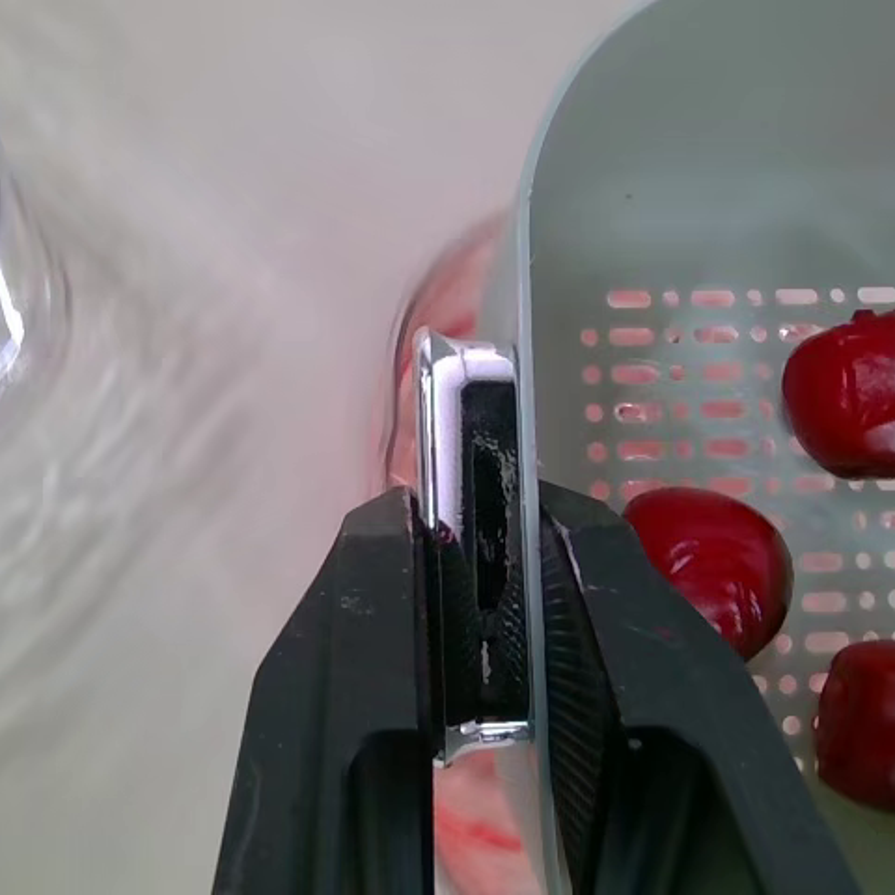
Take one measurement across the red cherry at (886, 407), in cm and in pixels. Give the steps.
Actual span ≈ 2.9 cm
Edge pixels: (882, 316), (890, 476)
Span in the image = √((890 - 882)² + (476 - 316)²) = 160 px
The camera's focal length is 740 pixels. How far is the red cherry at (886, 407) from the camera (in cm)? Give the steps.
Distance from the camera = focal length × actual span / span in the image = 740 × 2.9 / 160 = 13.4 cm
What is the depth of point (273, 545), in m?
0.214
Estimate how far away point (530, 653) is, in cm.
7.5
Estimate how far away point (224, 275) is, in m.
0.223
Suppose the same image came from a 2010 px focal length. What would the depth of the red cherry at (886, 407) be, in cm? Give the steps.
Distance from the camera = focal length × actual span / span in the image = 2010 × 2.9 / 160 = 36.4 cm
